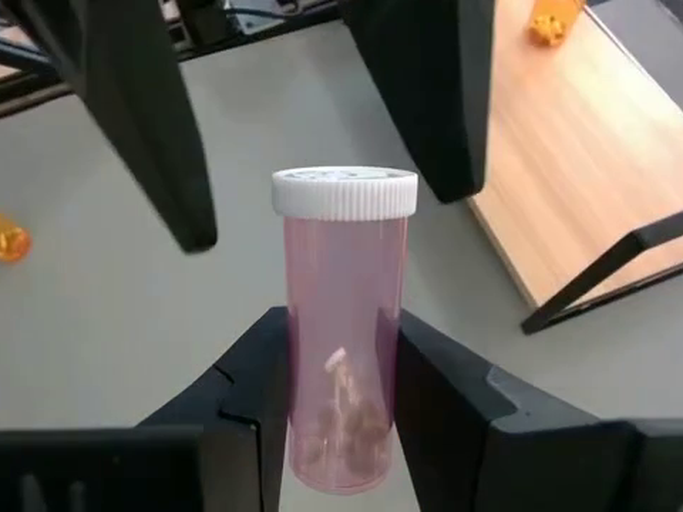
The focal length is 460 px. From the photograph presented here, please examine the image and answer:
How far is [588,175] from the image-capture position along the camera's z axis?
39.7 centimetres

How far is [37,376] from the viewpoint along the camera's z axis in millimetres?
396

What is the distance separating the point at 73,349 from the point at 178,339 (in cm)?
10.0

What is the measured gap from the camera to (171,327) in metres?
0.408

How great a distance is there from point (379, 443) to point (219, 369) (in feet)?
0.127

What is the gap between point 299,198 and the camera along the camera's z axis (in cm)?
7.8

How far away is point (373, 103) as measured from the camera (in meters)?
0.496

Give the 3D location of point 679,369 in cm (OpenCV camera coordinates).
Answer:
(25.8, 8.7, 37.6)

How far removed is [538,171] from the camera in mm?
401

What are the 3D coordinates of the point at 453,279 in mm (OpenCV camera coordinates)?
(96, 20, 413)

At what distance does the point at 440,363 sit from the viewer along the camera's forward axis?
0.253 ft

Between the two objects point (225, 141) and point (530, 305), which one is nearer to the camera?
point (530, 305)

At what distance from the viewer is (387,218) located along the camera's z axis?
79mm

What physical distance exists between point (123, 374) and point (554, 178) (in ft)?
1.324

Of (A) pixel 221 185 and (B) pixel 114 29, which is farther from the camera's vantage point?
(A) pixel 221 185

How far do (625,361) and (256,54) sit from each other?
0.478 meters
